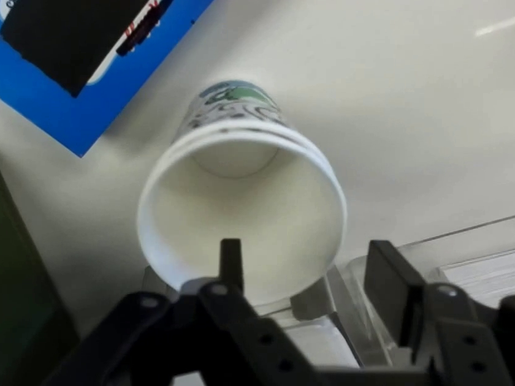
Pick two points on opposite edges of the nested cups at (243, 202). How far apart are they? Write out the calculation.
Real size ≈ 9.0 cm
Opposite edges: (162, 155), (335, 256)
Size in pixels = √((335 - 162)² + (256 - 155)²) = 200 px
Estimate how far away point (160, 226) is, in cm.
21.3
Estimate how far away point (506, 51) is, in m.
0.27
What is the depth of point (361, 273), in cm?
36.7
